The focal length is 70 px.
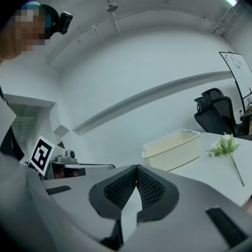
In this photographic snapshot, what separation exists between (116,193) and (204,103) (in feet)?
3.292

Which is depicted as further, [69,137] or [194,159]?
[69,137]

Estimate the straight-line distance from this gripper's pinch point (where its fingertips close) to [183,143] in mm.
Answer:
342

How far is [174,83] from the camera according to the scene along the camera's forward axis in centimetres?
95.5

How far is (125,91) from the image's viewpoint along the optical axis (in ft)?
3.404

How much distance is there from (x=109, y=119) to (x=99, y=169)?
3.799ft

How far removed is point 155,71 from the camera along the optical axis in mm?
928

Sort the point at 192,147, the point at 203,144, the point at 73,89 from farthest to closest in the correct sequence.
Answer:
the point at 73,89 > the point at 203,144 > the point at 192,147

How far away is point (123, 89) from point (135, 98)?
22.9cm

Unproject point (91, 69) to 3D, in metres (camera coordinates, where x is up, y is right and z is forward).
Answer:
(1.031, -0.663, 1.158)

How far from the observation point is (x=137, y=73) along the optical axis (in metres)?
0.987

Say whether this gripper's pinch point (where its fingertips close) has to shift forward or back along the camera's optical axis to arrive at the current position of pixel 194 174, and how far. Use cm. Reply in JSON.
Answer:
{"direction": "forward", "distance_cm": 11.0}

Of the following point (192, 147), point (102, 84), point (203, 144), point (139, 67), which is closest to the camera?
point (192, 147)

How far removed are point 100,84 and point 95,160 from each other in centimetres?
136.9

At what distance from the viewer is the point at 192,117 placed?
0.943 meters

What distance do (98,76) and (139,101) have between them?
829 millimetres

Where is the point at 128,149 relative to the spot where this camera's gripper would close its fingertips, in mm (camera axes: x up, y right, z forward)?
(-337, 30, 1108)

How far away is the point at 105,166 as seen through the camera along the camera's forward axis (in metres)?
0.152

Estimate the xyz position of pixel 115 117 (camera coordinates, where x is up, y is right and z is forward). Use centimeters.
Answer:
(14.2, -17.7, 123.9)

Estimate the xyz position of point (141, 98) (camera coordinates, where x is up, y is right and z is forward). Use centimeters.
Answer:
(43.9, 23.2, 113.0)

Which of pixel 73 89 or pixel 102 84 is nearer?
pixel 102 84

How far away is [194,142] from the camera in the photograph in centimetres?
28.8

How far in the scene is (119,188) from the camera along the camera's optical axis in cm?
7.0

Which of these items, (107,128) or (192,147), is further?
(107,128)

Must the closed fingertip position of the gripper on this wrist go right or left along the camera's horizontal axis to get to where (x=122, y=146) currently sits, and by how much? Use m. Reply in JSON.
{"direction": "left", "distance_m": 0.068}

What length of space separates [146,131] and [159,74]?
0.917 meters

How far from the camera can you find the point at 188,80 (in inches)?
35.72
